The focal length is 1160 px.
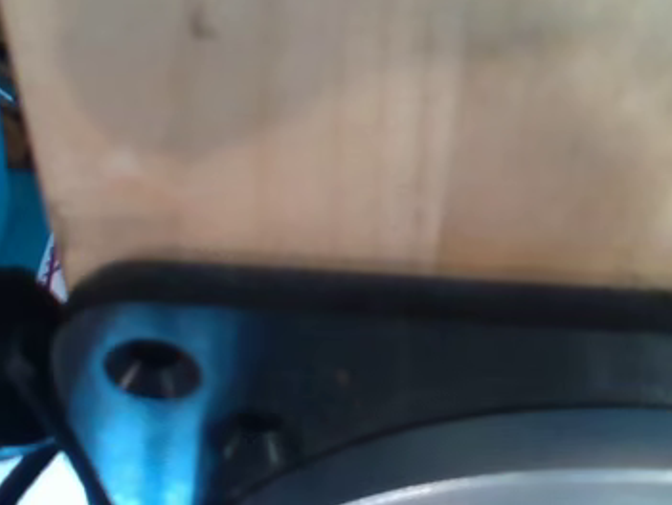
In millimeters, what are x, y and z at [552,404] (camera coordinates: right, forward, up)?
(24, 132, -17)

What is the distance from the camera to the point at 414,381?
13.9 centimetres

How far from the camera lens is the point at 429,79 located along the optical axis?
0.11 meters

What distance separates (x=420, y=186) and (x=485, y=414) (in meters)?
0.03

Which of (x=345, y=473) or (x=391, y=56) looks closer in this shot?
(x=391, y=56)

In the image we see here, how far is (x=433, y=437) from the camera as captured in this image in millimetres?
133

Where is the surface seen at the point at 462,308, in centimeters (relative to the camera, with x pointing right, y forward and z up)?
(1.4, 13.3, -0.6)

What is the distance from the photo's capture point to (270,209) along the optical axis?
12.8cm

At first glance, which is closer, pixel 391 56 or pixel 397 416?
pixel 391 56

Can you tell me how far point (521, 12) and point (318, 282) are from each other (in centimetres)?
4.0

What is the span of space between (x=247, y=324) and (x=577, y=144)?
0.04 metres

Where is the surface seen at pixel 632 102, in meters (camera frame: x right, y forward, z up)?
(0.028, 0.115, 0.014)

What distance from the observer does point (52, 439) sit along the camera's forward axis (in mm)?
154

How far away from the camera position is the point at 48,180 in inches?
5.00

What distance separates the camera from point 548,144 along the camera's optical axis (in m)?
0.12

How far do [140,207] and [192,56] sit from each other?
0.02 metres

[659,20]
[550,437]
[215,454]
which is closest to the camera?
[659,20]

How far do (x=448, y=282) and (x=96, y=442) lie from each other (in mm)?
53

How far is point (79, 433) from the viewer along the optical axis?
0.497 feet

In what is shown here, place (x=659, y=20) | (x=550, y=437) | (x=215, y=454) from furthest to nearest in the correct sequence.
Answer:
(x=215, y=454), (x=550, y=437), (x=659, y=20)

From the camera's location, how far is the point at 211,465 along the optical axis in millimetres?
155

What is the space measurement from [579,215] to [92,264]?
2.18 inches

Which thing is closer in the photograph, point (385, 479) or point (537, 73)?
point (537, 73)
